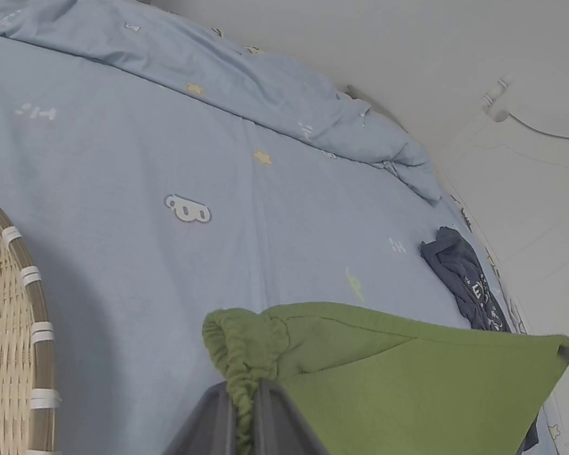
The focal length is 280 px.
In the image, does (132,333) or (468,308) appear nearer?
(132,333)

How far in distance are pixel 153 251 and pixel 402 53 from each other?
5.681 feet

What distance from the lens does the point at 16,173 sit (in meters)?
0.187

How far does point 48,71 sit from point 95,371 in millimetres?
416

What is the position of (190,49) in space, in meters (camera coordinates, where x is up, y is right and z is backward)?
(0.342, -0.169, -0.465)

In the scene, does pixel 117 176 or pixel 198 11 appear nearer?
pixel 117 176

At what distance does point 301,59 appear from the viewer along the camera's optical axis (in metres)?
1.370

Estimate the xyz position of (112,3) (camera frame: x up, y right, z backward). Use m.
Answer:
(0.490, -0.346, -0.436)

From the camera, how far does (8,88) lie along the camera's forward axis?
0.231 m

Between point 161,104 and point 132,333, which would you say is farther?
point 161,104

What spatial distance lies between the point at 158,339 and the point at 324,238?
27.0 cm

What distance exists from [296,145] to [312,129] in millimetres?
63

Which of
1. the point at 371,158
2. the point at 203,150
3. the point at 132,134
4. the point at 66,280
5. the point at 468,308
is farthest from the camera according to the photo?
the point at 371,158

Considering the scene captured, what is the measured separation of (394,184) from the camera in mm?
776

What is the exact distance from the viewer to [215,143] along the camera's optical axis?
1.299 ft

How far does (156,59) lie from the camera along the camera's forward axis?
418 mm

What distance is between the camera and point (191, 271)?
0.803ft

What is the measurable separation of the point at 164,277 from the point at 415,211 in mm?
703

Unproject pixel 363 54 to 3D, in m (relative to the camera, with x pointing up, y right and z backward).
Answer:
(0.938, 0.451, -1.399)

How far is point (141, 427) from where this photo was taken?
144 millimetres

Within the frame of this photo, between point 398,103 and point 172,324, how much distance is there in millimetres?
1869

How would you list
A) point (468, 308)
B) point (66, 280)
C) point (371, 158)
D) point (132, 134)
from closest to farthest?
1. point (66, 280)
2. point (132, 134)
3. point (468, 308)
4. point (371, 158)

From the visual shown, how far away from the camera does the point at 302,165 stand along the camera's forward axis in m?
0.513
